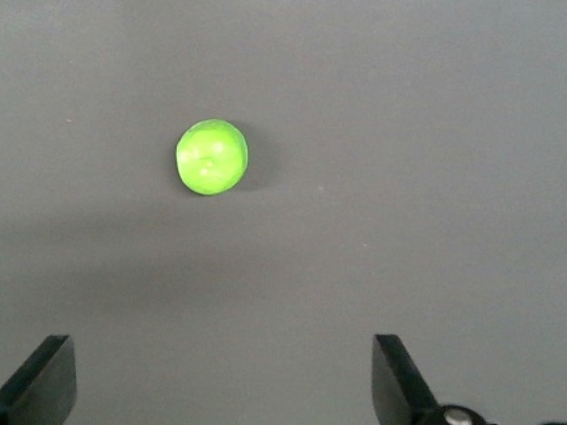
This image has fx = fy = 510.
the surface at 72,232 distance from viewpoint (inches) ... 22.8
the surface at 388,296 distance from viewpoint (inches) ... 24.8
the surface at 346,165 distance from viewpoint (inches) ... 22.7
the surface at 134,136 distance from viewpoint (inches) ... 21.7
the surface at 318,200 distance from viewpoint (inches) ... 23.1
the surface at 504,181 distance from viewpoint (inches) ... 23.4
